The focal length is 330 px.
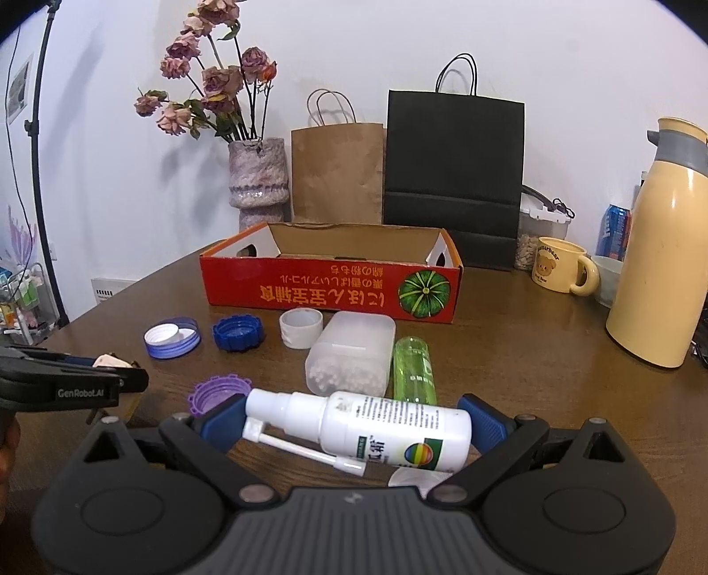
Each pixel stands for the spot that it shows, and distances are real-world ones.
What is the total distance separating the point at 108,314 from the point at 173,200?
1.850 feet

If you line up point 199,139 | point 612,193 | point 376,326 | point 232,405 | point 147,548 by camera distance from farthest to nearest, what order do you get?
point 199,139
point 612,193
point 376,326
point 232,405
point 147,548

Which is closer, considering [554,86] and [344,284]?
[344,284]

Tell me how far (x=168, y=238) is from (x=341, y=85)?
0.685 m

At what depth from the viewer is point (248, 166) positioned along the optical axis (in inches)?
24.07

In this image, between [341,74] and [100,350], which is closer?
[100,350]

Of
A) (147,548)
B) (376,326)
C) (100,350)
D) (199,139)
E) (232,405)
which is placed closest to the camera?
(147,548)

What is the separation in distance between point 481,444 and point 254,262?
1.143ft

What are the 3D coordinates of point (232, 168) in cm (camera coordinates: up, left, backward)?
(32.8, 26.8, -62.5)

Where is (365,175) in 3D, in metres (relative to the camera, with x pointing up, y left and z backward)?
(0.296, -0.021, -0.630)

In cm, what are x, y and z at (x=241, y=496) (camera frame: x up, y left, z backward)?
(-3.4, 2.2, -5.4)

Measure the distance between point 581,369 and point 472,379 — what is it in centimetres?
14.1

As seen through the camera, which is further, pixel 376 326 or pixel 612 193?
pixel 612 193

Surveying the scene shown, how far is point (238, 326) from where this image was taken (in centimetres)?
35.3

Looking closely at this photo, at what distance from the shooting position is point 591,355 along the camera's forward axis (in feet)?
1.058

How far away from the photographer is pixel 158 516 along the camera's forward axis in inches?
1.66

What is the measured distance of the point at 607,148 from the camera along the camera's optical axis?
1.682ft

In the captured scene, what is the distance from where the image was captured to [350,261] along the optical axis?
37.3 centimetres

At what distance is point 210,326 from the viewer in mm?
383

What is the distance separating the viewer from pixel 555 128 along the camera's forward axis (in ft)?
1.756

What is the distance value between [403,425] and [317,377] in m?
0.157

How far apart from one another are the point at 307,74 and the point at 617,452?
0.836 metres

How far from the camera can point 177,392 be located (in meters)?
0.269
